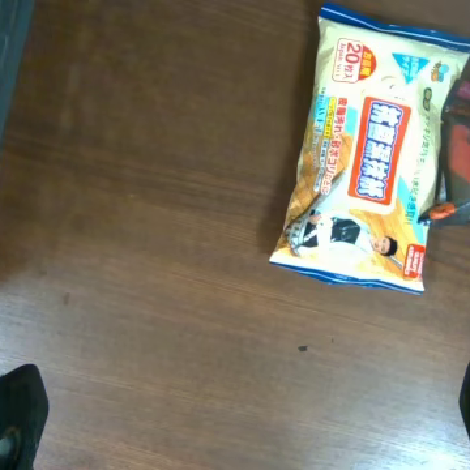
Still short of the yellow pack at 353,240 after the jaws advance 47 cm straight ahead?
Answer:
no
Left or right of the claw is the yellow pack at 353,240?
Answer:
right
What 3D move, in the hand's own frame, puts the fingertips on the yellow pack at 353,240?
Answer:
7.9 cm right; 8.5 cm down; 24.1 cm forward
